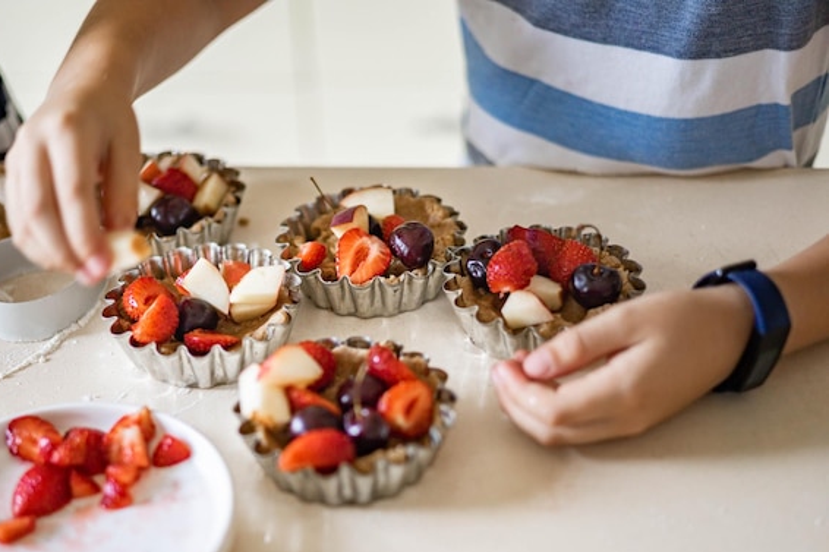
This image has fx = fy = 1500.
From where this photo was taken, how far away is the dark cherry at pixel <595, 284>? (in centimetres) About 74.5 cm.
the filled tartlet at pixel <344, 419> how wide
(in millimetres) About 98 mm.
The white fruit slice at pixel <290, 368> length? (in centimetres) About 2.8 cm.
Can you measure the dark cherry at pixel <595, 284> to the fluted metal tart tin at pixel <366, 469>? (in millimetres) About 164 mm.
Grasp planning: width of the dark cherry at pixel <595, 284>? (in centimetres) About 2.6 cm.
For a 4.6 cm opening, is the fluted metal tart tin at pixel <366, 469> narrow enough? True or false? False.
